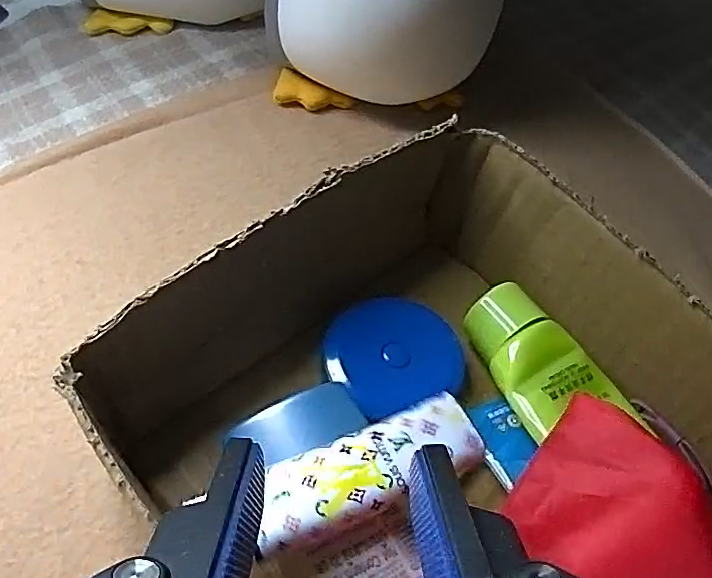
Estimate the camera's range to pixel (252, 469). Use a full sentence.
From the viewpoint of this photo, pixel (252, 469) is 11.1 cm away.
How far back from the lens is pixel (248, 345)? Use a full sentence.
In this image, the depth of pixel (248, 345) is roughly 22.6 cm.
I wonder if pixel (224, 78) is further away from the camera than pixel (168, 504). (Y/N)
Y
